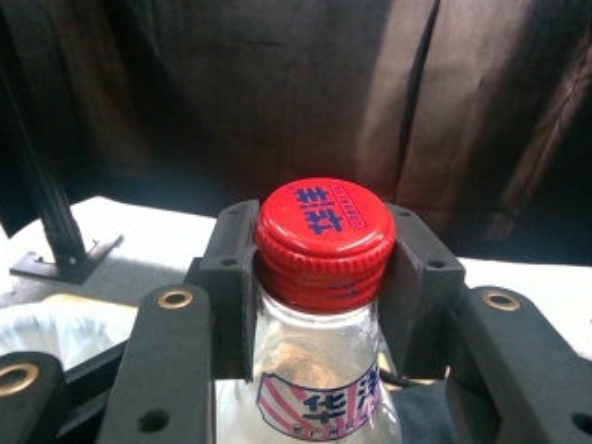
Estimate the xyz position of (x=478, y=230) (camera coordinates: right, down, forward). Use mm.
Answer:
(580, 27, 1306)

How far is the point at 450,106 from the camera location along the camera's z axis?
1.08 m

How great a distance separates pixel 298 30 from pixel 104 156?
2.593 ft

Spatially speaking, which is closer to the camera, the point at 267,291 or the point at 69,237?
the point at 267,291

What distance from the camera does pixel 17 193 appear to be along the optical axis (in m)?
1.23

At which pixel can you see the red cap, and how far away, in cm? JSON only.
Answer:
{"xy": [326, 228], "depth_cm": 8.8}

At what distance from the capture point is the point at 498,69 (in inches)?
39.91

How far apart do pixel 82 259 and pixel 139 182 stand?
1.174 feet

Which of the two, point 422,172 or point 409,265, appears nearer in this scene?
point 409,265

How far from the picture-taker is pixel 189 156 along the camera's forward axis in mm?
1287

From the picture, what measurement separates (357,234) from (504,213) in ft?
4.34

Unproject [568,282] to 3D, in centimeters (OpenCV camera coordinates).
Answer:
(94.1, 20.8, 142.3)

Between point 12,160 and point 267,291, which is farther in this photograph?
point 12,160

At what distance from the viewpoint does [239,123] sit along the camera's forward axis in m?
1.19

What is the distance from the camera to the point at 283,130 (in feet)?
3.90

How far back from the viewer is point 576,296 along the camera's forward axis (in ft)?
4.61

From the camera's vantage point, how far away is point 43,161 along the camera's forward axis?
47.69 inches

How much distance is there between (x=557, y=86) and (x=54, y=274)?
5.299 feet
